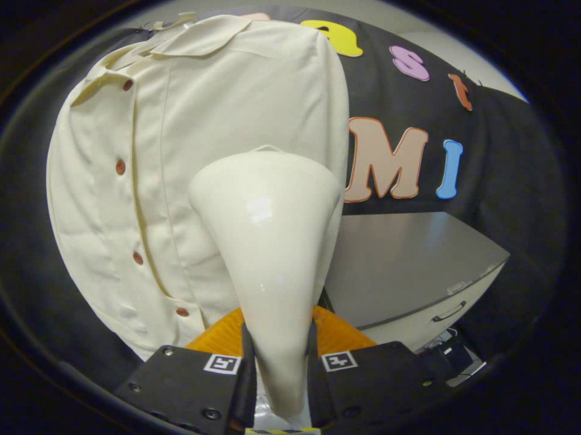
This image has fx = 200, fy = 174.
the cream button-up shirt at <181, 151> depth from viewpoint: 133 mm.
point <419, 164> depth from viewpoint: 609 mm.
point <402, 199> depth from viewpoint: 669 mm.
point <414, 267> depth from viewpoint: 273 mm.
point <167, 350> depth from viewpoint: 56 mm.
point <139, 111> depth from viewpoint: 110 mm.
